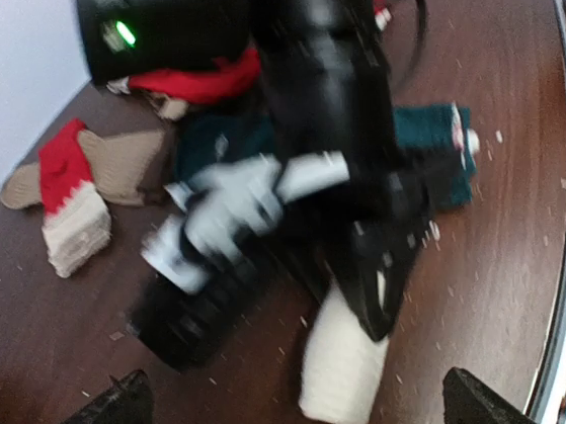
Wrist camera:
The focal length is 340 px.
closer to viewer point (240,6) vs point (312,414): Point (240,6)
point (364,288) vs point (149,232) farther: Point (149,232)
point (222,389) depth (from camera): 20.3 centimetres
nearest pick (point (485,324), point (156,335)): Point (156,335)
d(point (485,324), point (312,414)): 12.0 centimetres
